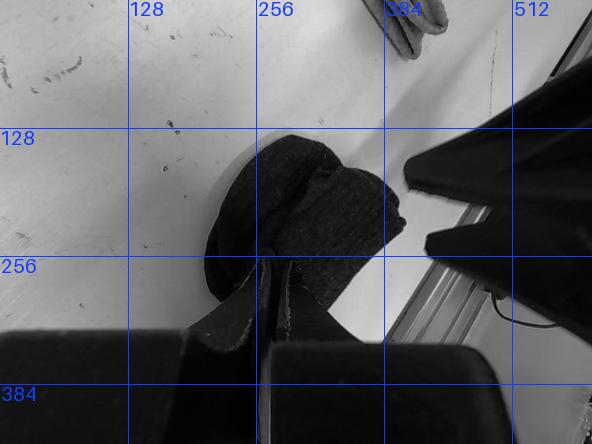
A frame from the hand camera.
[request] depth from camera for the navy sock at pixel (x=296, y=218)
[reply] 15.4 cm
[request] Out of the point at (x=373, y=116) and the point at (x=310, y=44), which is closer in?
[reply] the point at (x=310, y=44)
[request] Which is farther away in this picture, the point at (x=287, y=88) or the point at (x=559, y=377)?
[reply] the point at (x=559, y=377)
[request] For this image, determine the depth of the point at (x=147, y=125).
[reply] 13.4 cm
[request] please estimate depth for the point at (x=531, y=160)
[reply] 11.0 cm
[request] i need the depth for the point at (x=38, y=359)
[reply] 3.3 cm
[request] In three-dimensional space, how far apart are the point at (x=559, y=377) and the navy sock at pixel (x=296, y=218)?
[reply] 50.1 cm
